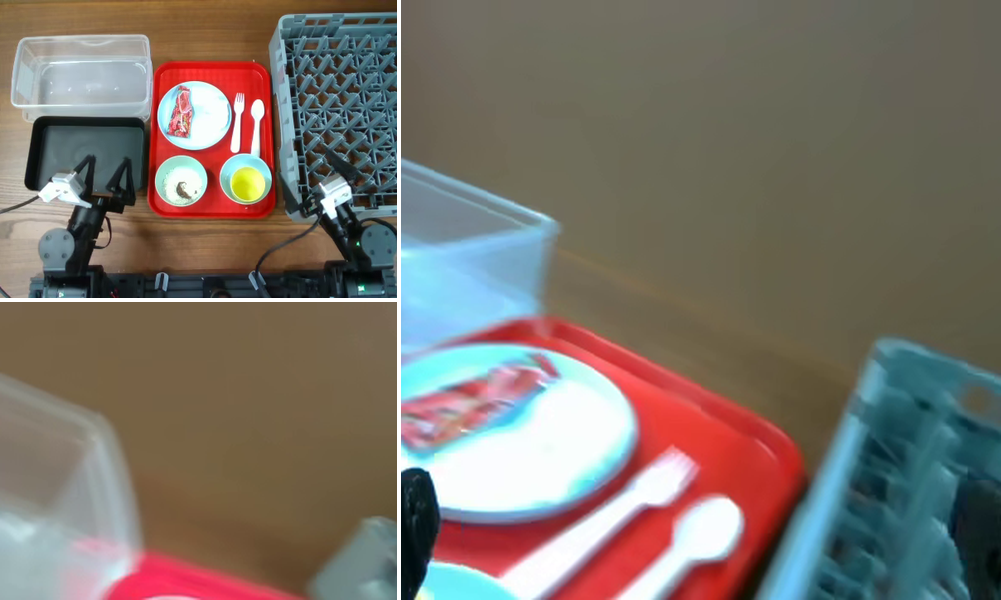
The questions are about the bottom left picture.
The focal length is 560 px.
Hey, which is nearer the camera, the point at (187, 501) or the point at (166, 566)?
the point at (166, 566)
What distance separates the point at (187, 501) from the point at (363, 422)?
24.9 cm
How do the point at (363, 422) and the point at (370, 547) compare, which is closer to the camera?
the point at (370, 547)
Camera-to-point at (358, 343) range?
65.4 cm
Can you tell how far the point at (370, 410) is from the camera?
70.1 cm
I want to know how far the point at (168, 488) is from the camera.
65.1 cm
